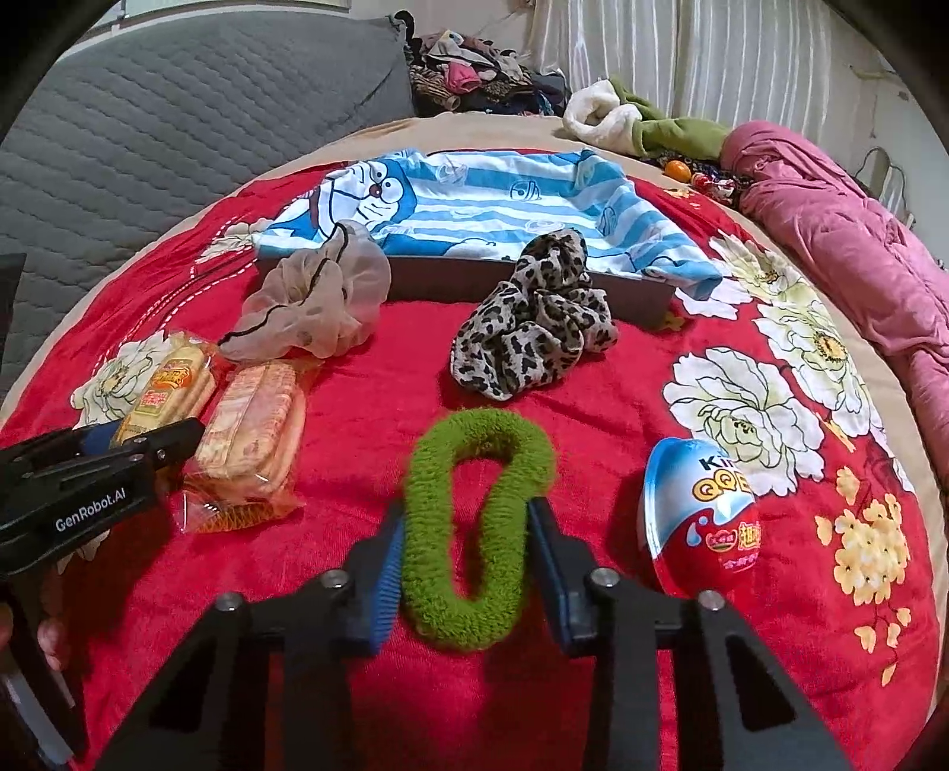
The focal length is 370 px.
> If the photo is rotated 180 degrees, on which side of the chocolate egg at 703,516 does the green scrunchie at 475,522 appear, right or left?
Right.
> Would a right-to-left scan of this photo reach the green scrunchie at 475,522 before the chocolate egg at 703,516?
No.
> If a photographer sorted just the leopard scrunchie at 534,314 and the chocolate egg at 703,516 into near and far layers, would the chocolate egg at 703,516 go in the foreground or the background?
The foreground.
